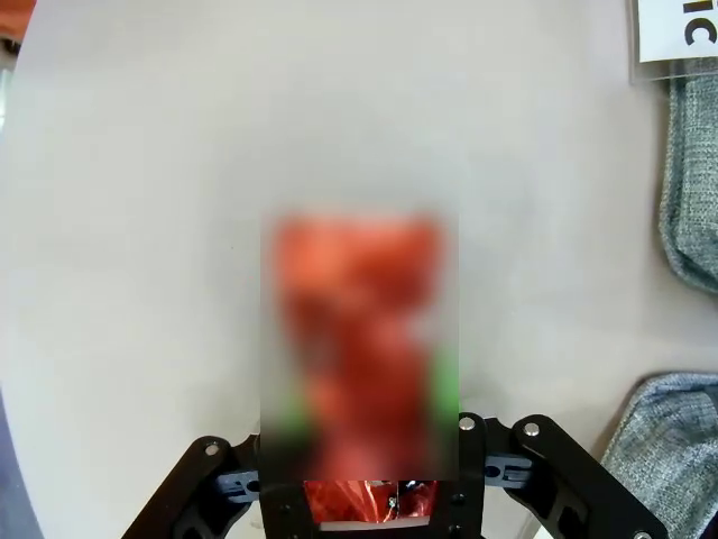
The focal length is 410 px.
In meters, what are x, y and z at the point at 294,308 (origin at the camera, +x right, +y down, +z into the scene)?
(-0.018, 0.009, 0.109)

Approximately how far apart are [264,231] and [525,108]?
113 millimetres

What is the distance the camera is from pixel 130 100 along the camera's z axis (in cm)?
14.1

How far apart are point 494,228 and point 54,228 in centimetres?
19.3

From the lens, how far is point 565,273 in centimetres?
15.3

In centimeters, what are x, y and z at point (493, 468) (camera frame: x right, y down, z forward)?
(3.8, 5.5, 10.2)

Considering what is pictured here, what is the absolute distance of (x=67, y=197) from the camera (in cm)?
14.7

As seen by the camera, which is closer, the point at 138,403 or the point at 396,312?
the point at 396,312

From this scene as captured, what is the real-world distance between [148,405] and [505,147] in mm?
189

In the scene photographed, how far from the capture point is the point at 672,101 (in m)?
0.135

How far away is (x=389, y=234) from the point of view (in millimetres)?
107

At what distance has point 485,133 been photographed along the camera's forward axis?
0.144 meters

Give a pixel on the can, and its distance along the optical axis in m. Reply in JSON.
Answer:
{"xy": [356, 338], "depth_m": 0.107}

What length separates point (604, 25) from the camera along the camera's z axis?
13.5 cm

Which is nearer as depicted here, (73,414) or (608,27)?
(608,27)

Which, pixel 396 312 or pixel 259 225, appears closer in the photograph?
pixel 396 312

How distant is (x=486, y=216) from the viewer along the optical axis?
0.150m

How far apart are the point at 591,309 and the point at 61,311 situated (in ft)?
0.793
